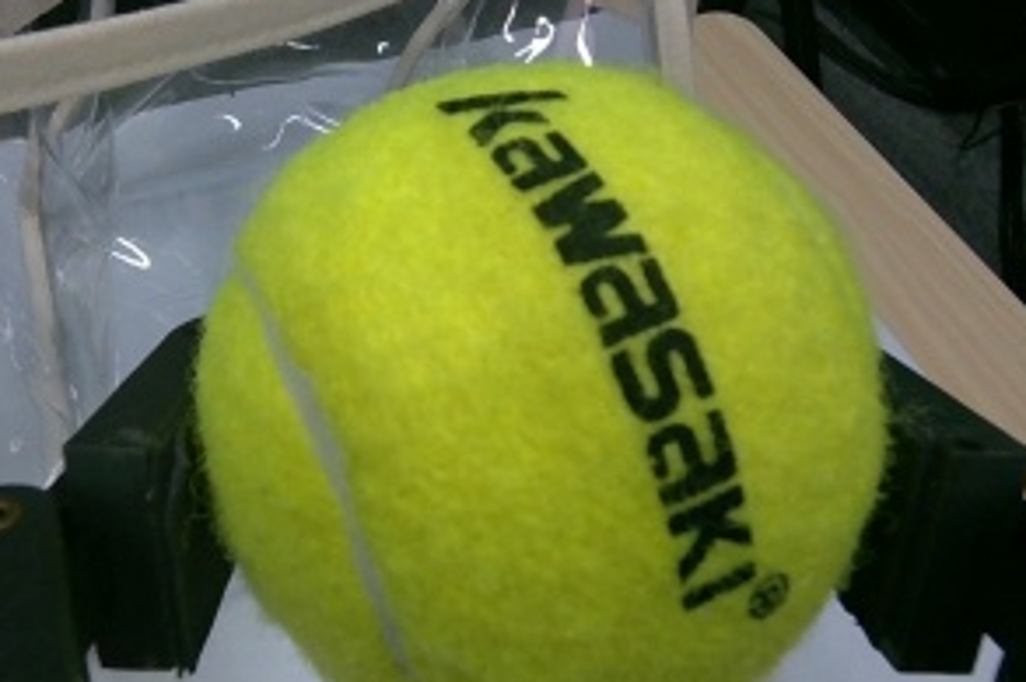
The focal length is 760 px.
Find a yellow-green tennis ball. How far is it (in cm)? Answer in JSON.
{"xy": [541, 393], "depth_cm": 5.4}
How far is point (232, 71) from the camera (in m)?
0.39
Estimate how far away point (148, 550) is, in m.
0.07
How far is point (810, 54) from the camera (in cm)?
130.0
